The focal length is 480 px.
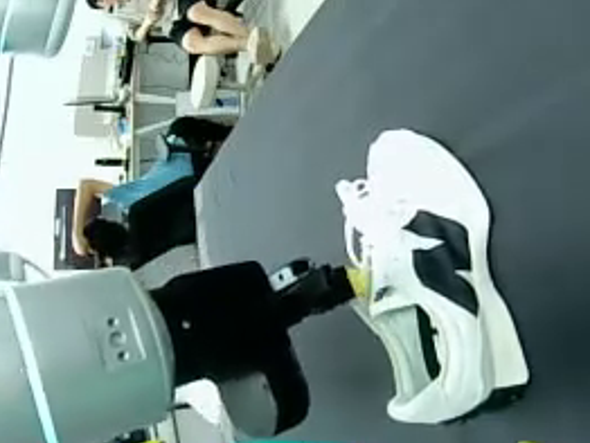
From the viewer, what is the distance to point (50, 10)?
563 mm

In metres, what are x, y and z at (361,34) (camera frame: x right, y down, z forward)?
(0.084, -0.253, 0.602)

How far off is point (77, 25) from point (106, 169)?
58.98 inches

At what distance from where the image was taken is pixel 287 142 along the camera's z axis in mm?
796

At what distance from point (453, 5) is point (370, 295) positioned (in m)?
0.318

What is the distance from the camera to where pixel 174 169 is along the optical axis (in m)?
2.377

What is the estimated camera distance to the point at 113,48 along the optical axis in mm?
3688

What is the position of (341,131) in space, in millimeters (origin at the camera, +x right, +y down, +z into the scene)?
(61, -124, 642)

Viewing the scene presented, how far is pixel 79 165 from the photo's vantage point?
132.45 inches

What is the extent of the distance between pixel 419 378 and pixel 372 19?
1.469 ft

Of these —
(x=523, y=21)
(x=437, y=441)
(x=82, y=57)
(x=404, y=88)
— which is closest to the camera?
(x=523, y=21)

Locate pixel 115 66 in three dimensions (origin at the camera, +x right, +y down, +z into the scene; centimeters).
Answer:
(-143.5, -125.3, 347.3)

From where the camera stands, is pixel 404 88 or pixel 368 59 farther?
pixel 368 59

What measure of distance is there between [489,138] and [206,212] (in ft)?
2.975

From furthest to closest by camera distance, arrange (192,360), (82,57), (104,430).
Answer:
1. (82,57)
2. (192,360)
3. (104,430)

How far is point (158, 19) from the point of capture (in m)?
2.896

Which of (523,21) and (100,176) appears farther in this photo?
(100,176)

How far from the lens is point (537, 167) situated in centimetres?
36.4

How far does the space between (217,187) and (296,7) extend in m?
1.866

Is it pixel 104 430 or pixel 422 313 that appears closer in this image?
pixel 104 430

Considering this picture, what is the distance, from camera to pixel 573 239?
1.084 ft

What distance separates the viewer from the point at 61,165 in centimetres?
330.4

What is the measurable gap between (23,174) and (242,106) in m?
1.727
